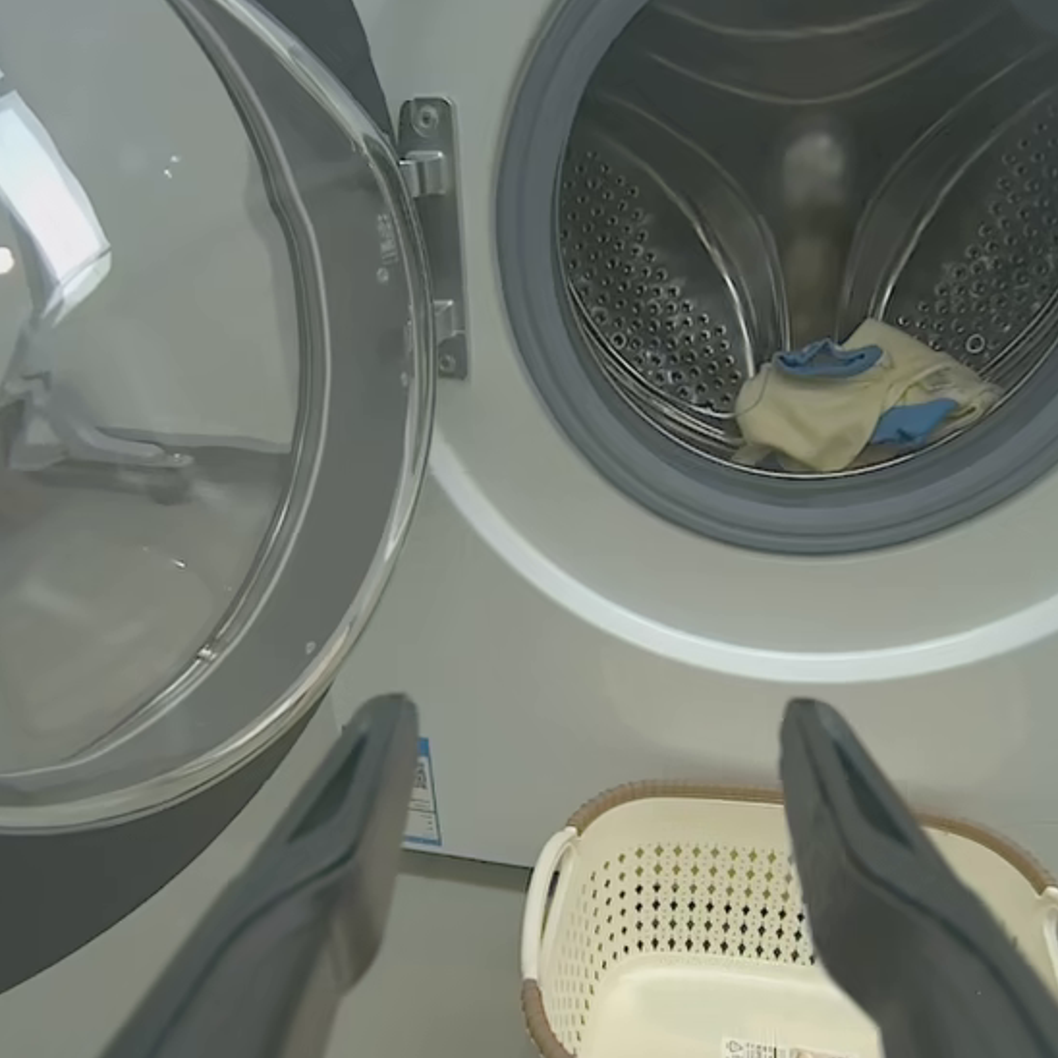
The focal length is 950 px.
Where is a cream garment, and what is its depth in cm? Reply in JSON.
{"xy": [807, 419], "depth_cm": 59.2}
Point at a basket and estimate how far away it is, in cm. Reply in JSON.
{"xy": [688, 1012], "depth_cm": 61.3}
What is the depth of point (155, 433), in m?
0.34
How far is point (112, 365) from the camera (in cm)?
31.2
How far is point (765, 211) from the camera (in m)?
0.78
